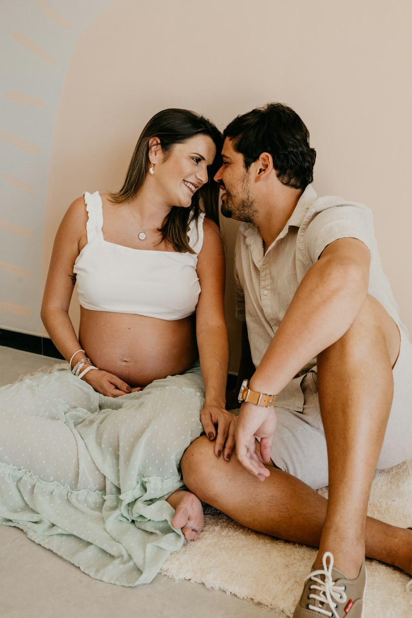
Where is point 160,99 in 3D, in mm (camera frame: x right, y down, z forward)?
(-177, -811, 1947)

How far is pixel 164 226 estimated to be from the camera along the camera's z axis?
1778 mm

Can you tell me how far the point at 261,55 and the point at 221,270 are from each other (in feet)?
2.45

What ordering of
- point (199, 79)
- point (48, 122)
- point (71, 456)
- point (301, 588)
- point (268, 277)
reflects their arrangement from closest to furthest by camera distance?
point (301, 588) → point (71, 456) → point (268, 277) → point (199, 79) → point (48, 122)

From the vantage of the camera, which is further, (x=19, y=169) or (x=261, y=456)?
(x=19, y=169)

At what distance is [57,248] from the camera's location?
1.75 m

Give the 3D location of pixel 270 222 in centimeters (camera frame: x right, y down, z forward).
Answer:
(20, -27, 156)

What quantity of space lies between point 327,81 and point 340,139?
0.19 metres

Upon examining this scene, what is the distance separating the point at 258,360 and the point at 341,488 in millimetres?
667

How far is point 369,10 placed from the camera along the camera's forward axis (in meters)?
1.55

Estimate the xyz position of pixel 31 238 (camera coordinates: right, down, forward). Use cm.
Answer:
(-83, -33, 238)

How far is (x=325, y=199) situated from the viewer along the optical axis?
1325mm

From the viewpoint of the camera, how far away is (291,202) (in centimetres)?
154

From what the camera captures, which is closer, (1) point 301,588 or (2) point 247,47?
(1) point 301,588

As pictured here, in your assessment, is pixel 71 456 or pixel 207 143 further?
pixel 207 143

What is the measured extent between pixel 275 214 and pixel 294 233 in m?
0.11

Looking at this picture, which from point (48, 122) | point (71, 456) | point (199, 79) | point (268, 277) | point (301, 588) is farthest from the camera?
point (48, 122)

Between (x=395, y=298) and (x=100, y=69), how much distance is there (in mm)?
1471

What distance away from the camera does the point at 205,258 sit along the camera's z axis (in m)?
1.75

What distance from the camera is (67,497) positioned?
1.29 m

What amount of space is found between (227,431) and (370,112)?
1.10 m

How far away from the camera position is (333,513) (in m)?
0.97

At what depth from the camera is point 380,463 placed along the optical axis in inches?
54.3
